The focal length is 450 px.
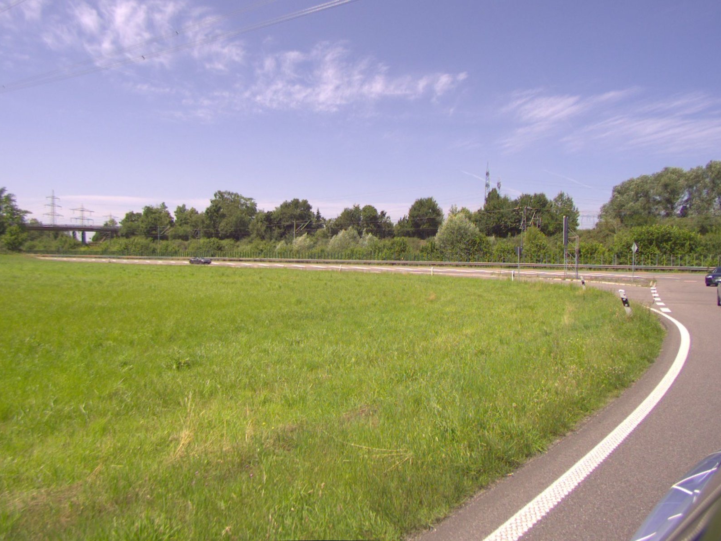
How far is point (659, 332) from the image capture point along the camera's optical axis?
964 centimetres

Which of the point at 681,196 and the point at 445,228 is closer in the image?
the point at 445,228

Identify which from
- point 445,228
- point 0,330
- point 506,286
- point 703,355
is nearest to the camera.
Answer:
point 703,355

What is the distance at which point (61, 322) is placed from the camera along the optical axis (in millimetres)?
13417

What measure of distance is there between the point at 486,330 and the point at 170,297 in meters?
15.4

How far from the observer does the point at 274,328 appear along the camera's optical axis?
12.9 meters

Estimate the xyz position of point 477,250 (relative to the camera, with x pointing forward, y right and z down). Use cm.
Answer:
(6479, 1648, -278)

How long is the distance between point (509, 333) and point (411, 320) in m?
3.74

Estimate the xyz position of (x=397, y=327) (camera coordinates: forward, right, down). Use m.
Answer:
(13.75, 1.11, 1.65)

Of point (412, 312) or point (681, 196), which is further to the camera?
point (681, 196)

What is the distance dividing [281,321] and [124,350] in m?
5.55

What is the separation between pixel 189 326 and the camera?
12.9 meters

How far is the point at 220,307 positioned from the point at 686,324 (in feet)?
50.2

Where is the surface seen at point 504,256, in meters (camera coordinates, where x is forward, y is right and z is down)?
(62.82, 19.64, -1.82)

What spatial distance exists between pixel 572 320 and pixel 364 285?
17328 mm

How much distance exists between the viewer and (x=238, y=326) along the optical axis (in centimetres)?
1305

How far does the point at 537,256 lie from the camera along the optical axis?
6086cm

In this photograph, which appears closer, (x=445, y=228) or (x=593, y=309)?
(x=593, y=309)

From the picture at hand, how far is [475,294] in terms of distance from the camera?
2627 centimetres

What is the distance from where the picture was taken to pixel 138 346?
10311mm

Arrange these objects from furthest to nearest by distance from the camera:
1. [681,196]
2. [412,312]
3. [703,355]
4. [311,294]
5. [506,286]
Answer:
1. [681,196]
2. [506,286]
3. [311,294]
4. [412,312]
5. [703,355]

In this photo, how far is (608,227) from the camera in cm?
8164

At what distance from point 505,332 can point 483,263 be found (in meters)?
52.4
